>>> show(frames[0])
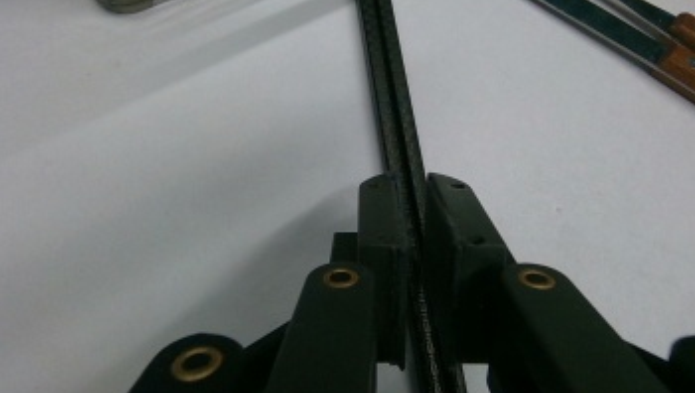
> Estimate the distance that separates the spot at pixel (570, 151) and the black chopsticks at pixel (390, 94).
64 millimetres
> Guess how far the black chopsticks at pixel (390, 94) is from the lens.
141 millimetres
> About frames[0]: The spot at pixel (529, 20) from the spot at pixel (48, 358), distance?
185 millimetres
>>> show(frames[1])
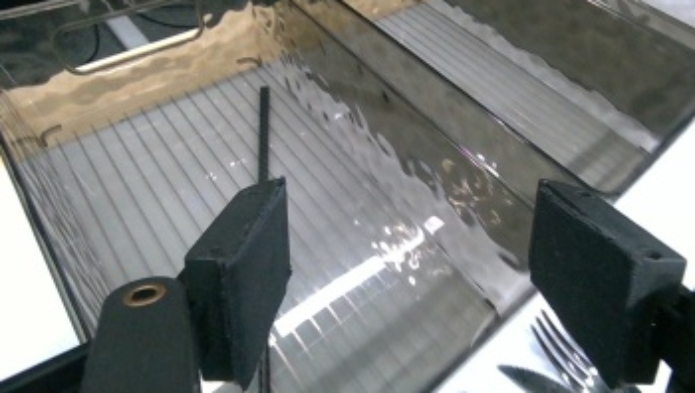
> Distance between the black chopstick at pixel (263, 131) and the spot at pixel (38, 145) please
127 millimetres
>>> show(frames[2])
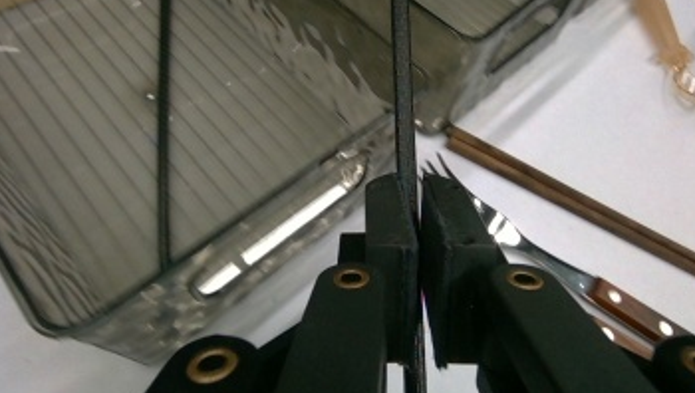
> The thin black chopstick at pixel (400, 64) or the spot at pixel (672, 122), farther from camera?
the spot at pixel (672, 122)
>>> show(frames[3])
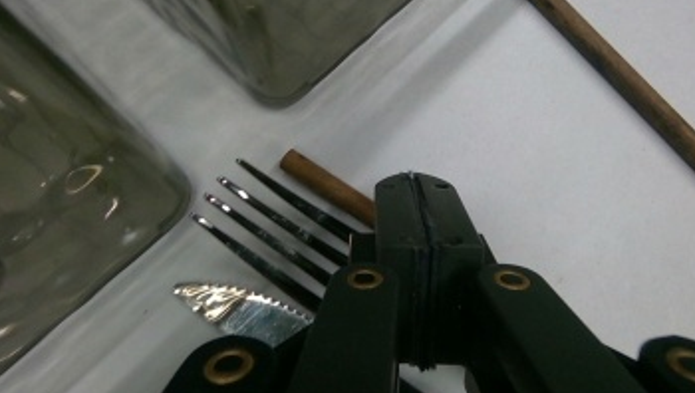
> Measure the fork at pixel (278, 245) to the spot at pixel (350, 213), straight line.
21 millimetres
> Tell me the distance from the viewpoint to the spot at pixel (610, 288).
112 millimetres
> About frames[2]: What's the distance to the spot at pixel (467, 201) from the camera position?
91 millimetres
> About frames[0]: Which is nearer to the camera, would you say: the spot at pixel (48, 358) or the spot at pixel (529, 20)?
the spot at pixel (48, 358)
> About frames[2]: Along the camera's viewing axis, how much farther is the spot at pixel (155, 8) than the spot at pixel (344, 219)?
58 millimetres
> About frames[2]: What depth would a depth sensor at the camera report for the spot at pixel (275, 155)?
239 millimetres
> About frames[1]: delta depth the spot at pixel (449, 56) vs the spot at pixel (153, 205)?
101 millimetres
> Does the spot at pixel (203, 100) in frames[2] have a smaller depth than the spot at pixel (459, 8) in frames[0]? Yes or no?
no
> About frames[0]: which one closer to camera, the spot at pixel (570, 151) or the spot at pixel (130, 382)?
the spot at pixel (130, 382)
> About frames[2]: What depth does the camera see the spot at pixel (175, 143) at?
238 millimetres
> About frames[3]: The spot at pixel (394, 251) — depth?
74 millimetres
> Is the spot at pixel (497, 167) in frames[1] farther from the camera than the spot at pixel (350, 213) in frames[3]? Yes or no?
yes
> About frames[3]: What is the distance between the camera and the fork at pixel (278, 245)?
119 millimetres
